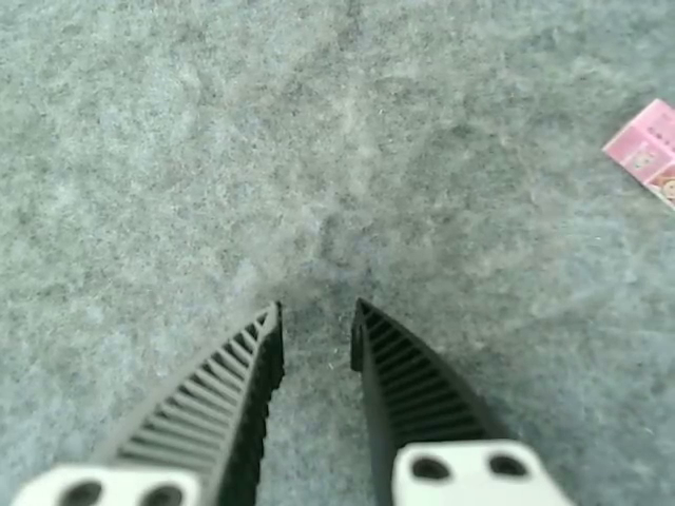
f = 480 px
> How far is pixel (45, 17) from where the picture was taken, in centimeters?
I'd say 20.6 cm.
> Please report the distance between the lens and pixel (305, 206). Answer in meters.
The camera is 0.179 m from pixel (305, 206).
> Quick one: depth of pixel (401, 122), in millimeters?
Maybe 178 mm.
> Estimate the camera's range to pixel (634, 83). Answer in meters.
Roughly 0.170 m from the viewpoint.
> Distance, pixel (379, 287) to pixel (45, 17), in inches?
They're about 7.3 in apart.
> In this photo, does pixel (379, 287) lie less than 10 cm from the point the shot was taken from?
Nope.
